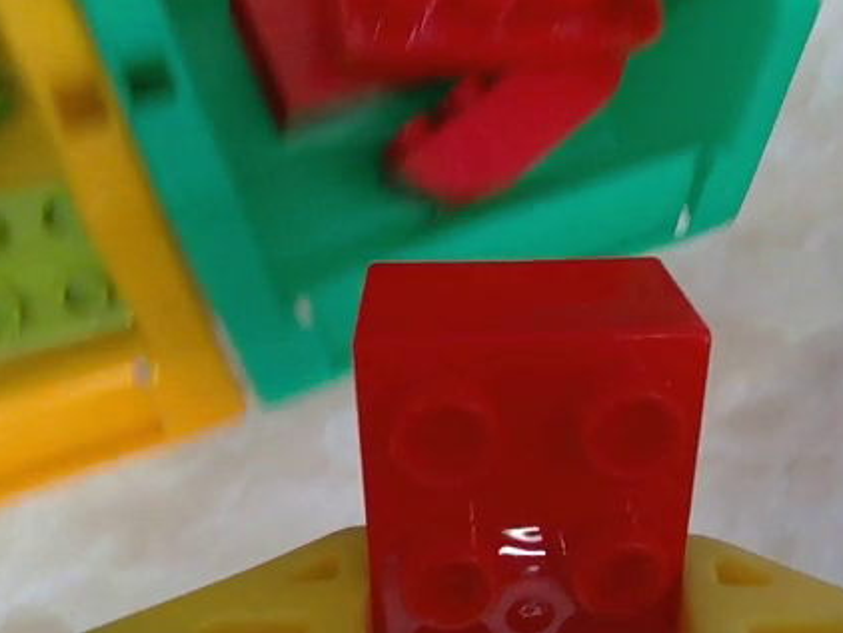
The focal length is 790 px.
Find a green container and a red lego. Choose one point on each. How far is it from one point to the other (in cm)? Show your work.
Green container: pixel (282, 218), depth: about 18.7 cm
Red lego: pixel (530, 392), depth: about 7.1 cm
Difference across the image: about 6.3 cm
Depth difference = 18.7 - 7.1 = 11.6 cm
Total distance = sqrt(difference across the image^2 + depth difference^2) = sqrt(6.3^2 + 11.6^2) = 13.2 cm
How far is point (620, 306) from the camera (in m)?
0.075
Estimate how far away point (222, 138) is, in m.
0.183
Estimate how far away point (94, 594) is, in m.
0.181
